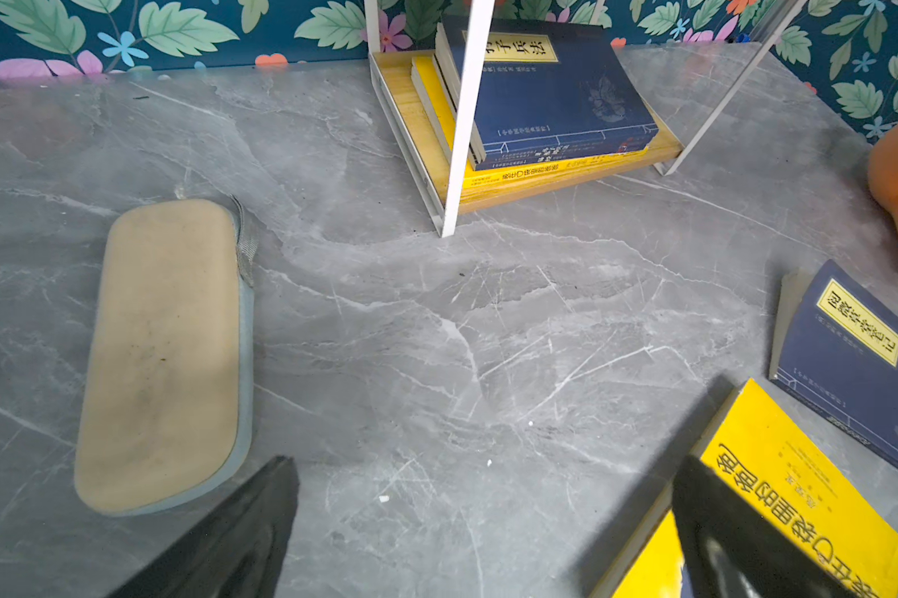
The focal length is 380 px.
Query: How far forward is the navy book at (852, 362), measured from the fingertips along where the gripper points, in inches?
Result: 8.3 in
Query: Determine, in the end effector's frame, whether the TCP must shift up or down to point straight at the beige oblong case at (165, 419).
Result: Down
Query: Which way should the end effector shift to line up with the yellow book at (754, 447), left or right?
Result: Right
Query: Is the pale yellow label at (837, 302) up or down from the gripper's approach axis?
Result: Down
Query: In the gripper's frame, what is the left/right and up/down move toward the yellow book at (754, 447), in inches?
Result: Right: 8.0 in / down: 6.2 in
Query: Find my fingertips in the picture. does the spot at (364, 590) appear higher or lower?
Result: Lower
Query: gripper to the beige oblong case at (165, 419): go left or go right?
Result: Left
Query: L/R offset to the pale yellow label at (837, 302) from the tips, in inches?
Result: Right: 13.4 in
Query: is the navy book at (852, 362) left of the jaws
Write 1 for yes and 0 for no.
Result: 0
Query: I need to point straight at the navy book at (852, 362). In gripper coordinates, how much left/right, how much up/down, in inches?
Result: Right: 13.6 in / down: 5.9 in
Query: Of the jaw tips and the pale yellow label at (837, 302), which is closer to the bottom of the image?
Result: The jaw tips
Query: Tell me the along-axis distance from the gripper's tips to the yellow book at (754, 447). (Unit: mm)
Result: 133 mm
